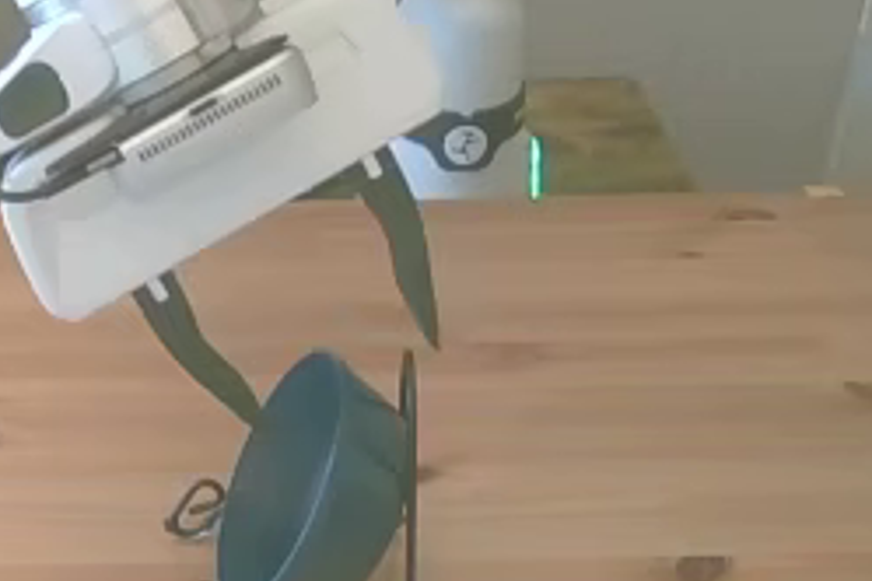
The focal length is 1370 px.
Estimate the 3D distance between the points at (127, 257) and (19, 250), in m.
0.046
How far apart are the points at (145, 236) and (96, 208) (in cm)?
2.4
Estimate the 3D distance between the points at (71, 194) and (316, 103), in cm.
11.1
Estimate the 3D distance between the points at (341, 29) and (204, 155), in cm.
7.8
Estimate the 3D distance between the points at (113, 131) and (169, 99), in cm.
2.7
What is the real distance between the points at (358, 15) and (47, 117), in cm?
13.8
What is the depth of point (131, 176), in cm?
58.5
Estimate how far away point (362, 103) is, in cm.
58.9
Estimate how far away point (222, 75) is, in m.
0.568
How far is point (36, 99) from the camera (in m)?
0.554
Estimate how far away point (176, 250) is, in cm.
59.4
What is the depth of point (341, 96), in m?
0.587
